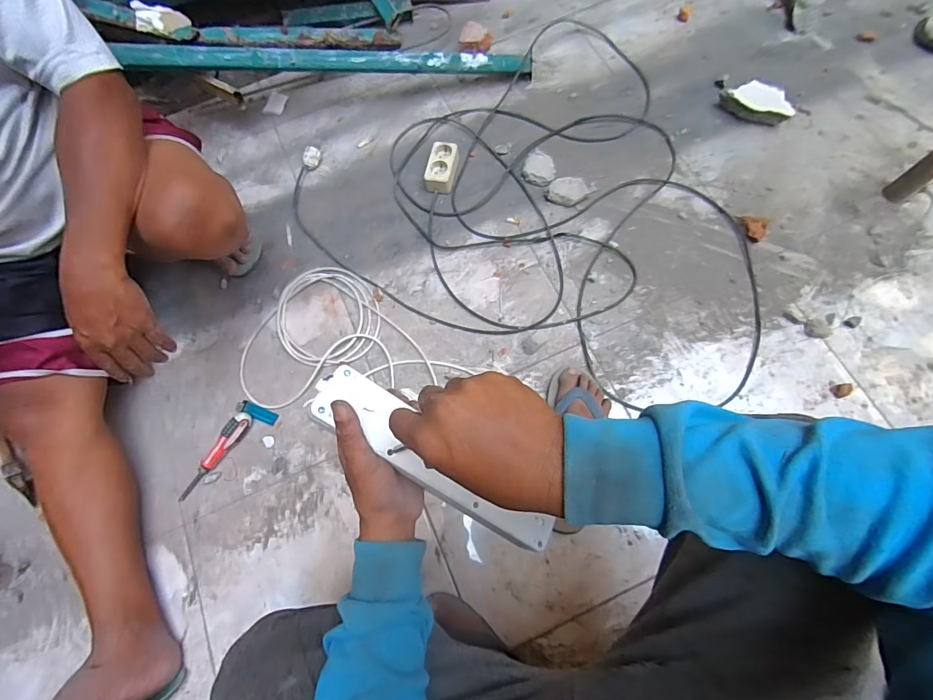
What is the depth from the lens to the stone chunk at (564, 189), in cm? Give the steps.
Edge pixels: (543, 192), (590, 192)
True span parallel to the image plane ≈ 9.9 cm
Apparent span = 590 − 543 = 47 px
Focal length ≈ 420 px
Distance from the camera = focal length × true span ÷ apparent span = 420 × 9.9 ÷ 47 = 88.5 cm
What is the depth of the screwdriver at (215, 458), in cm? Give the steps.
Edge pixels: (247, 414), (180, 502)
True span parallel to the image plane ≈ 19.6 cm
Apparent span = √((247 − 180)² + (502 − 414)²) = 111 px
Distance from the camera = focal length × true span ÷ apparent span = 420 × 19.6 ÷ 111 = 74.2 cm
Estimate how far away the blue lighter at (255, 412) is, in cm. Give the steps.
Edge pixels: (238, 404), (276, 421)
True span parallel to the image plane ≈ 7.8 cm
Apparent span = √((276 − 238)² + (421 − 404)²) = 42 px
Distance from the camera = focal length × true span ÷ apparent span = 420 × 7.8 ÷ 42 = 78.0 cm
